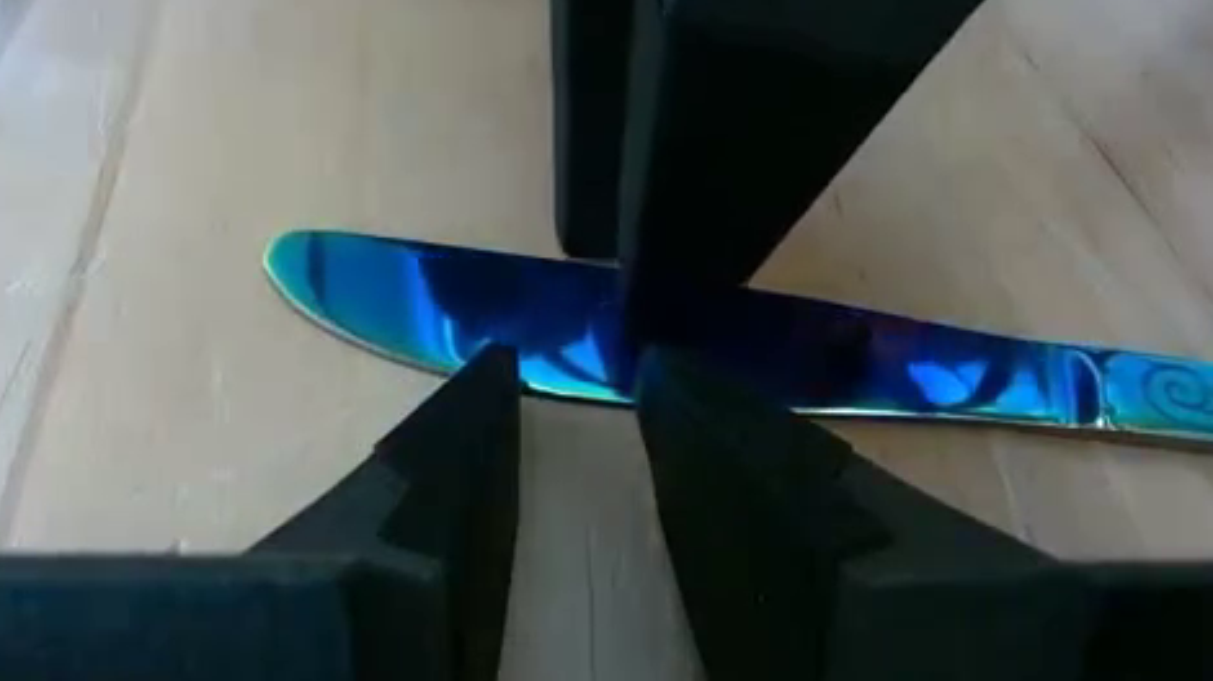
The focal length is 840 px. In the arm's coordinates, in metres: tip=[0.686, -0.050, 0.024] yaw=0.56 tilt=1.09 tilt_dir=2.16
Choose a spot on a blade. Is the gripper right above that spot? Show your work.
Blade: pixel (447, 310)
Where the gripper would land: (585, 391)
Error right in the image ≈ -0.019 m
Error up in the image ≈ 0.014 m
Image right, in the arm's axes = (cos(yaw), sin(yaw)) = (cos(0.56), sin(0.56)) = (0.847, 0.531)
Image up, in the arm's axes = (-sin(yaw), cos(yaw)) = (-0.531, 0.847)
Move = error right × image right + error up × image up = -0.019 × (0.847, 0.531) + 0.014 × (-0.531, 0.847) = (-0.024, 0.002) m
Target = tip + move = (0.686, -0.050) + (-0.024, 0.002) = (0.662, -0.048) m
Distance to move = √((-0.024)² + 0.002²) = 0.024 m
Lined up (within 0.02 m)? 0.024 ≥ 0.02, so no
